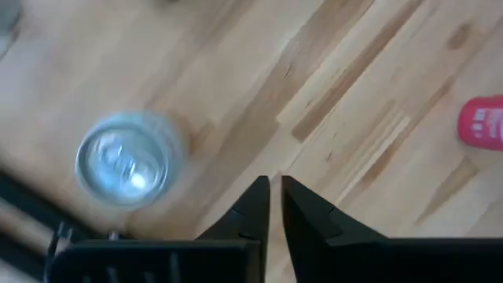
- Which direction and how far sideways to align the fingertips with the red can at x=481, y=115 (centimeters)?
= 25.3 right
- Forward distance along the tool axis, fingertips to the red can at x=481, y=115 (centimeters)? Number only.
= 19.0
